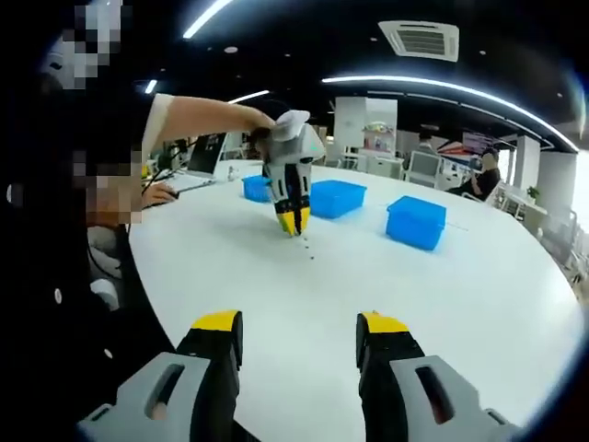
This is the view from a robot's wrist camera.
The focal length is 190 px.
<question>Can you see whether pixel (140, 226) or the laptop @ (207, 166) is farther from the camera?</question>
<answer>the laptop @ (207, 166)</answer>
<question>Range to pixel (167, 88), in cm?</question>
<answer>roughly 290.7 centimeters</answer>
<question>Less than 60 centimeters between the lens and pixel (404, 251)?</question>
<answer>yes</answer>
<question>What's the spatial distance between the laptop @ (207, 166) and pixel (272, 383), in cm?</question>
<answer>roughly 85.6 centimeters</answer>
